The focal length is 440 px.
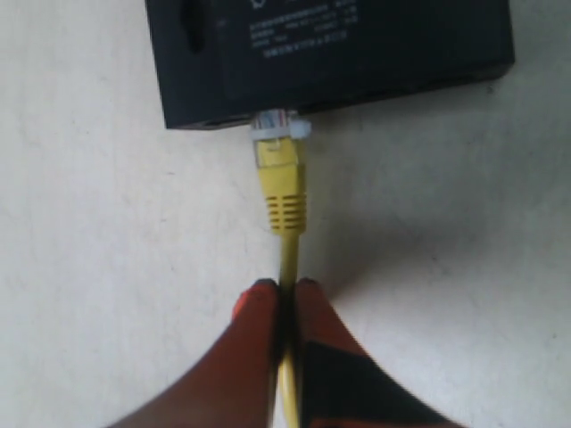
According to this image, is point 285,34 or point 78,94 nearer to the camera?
point 285,34

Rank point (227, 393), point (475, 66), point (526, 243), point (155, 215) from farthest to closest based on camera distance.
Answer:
1. point (155, 215)
2. point (526, 243)
3. point (475, 66)
4. point (227, 393)

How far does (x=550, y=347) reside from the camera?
0.109 metres

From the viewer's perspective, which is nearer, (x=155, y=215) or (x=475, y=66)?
(x=475, y=66)

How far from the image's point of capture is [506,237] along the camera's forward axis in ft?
0.358

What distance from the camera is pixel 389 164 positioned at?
0.117 m

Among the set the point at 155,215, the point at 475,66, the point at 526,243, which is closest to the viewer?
the point at 475,66

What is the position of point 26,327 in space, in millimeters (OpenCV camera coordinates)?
(-102, 53, 175)

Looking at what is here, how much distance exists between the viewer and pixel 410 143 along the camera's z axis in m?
0.114

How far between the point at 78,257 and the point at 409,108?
0.408 ft

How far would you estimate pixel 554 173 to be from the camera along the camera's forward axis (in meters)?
0.104

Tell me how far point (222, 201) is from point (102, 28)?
73 millimetres

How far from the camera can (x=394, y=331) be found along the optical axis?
0.400ft

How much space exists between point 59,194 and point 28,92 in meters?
0.040

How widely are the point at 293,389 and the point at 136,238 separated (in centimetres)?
7.8

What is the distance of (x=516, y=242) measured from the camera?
109mm

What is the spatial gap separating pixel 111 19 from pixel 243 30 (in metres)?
0.070

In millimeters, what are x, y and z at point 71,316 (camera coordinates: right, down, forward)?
(-79, 45, 164)

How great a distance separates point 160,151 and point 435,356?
4.00 inches

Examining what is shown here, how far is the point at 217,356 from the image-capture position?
78 mm

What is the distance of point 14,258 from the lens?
17.4 cm

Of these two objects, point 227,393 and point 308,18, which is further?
point 308,18

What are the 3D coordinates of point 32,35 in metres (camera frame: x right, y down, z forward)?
(-0.092, -0.058, 0.163)
